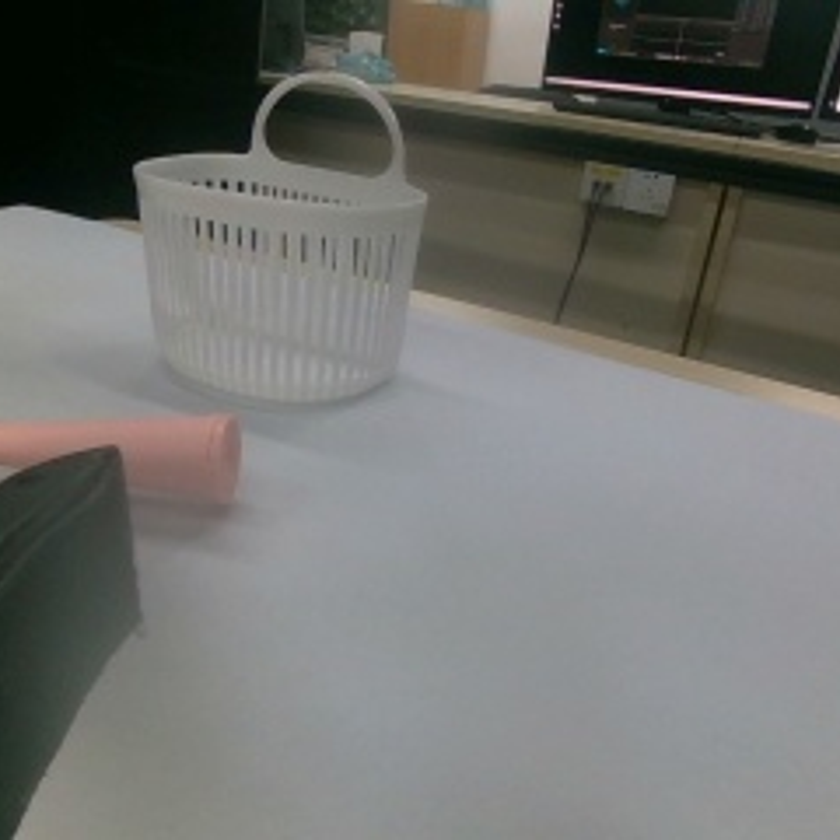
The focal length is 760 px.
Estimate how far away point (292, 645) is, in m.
0.22
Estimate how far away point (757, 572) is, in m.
0.27
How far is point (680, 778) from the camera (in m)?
0.19
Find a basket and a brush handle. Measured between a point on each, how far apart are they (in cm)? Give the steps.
Basket: at (281, 239), depth: about 31.4 cm
Brush handle: at (183, 449), depth: about 25.2 cm
Difference in the image plane: about 8.7 cm
Depth difference = 31.4 - 25.2 = 6.2 cm
Straight-line distance = sqrt(difference in the image plane^2 + depth difference^2) = sqrt(8.7^2 + 6.2^2) = 10.7 cm
